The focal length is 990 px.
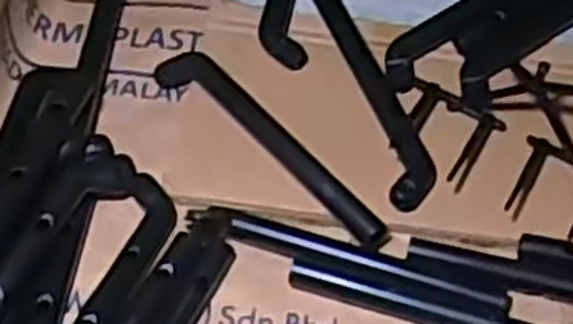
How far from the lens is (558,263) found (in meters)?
0.734

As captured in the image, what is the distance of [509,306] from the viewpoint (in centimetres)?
72.2

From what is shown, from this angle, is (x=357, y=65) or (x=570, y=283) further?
(x=357, y=65)

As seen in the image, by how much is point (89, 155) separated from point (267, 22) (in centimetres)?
18.7

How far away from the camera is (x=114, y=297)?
0.705 meters

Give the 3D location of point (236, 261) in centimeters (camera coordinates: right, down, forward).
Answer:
(-3.8, 7.6, 75.2)

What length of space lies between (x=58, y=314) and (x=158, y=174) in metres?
0.139

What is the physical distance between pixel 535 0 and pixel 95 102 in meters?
0.380

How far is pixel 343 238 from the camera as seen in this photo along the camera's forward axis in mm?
757

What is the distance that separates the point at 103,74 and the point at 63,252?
0.173 meters

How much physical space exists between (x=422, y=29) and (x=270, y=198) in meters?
0.199

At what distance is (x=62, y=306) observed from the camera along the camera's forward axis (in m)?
0.716

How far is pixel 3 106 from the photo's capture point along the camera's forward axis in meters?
0.791

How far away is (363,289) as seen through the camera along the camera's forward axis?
72.3 centimetres

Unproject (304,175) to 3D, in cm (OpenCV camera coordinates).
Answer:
(1.4, 1.1, 76.0)

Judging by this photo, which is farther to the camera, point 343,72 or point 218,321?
point 343,72

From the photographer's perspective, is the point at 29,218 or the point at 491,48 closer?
the point at 29,218

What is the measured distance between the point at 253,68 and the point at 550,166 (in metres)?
0.255

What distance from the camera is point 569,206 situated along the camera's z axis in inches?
29.47

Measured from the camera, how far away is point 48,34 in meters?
0.871

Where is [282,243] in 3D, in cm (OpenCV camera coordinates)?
(-0.3, 6.1, 73.8)
